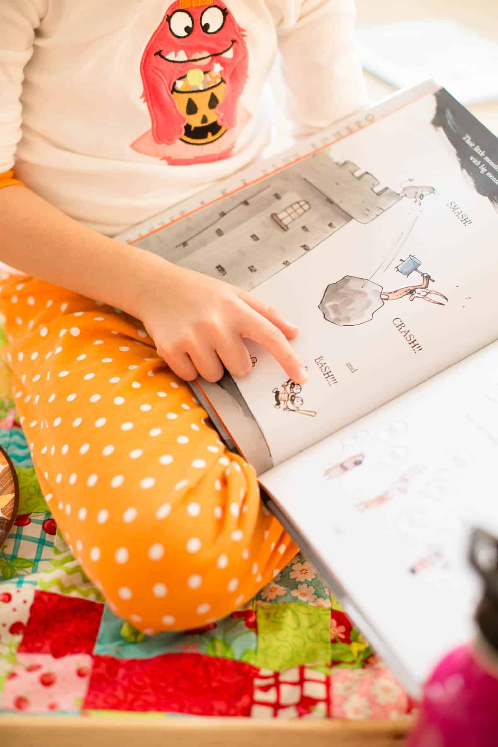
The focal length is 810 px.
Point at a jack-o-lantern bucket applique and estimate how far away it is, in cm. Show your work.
Position in the image: (200, 106)
Opposite edges: (197, 69), (203, 144)
Apparent span = sqrt((203 - 197)^2 + (144 - 69)^2) = 75 px
Actual span ≈ 6.5 cm
Distance = focal length * actual span / apparent span = 810 * 6.5 / 75 = 70.2 cm
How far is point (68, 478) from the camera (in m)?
0.589
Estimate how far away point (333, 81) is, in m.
0.757
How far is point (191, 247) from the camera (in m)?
0.681
